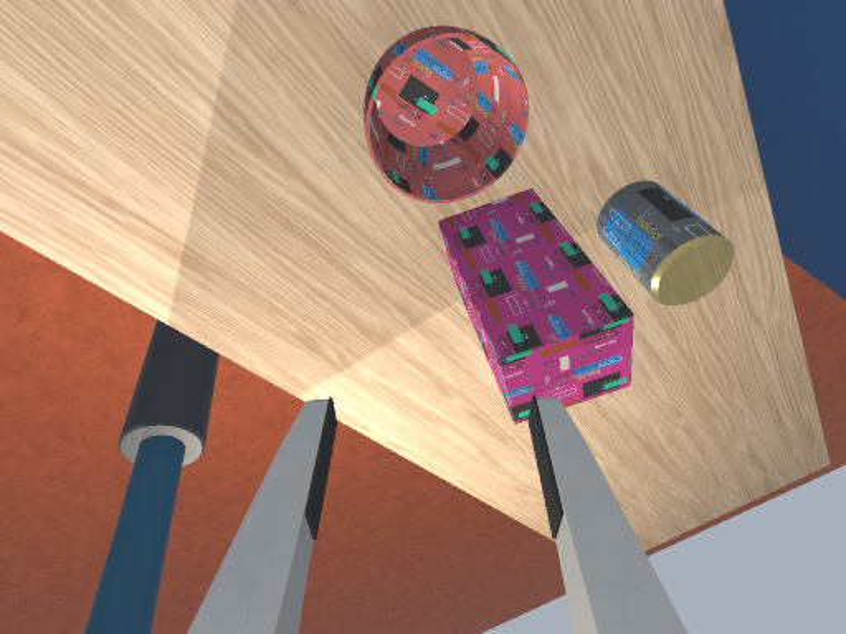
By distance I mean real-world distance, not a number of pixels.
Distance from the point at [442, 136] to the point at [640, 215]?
19.4 centimetres
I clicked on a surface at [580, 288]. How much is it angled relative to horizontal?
90 degrees
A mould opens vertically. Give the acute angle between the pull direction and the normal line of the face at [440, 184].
84 degrees
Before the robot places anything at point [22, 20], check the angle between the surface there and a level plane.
0 degrees
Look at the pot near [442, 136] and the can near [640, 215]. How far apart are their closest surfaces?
15.7 centimetres
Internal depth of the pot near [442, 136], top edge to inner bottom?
7.0 centimetres
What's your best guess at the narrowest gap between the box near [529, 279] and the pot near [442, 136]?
5.9 centimetres
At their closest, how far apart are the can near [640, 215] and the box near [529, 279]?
6.0 centimetres
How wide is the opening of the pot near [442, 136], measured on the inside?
10.6 centimetres
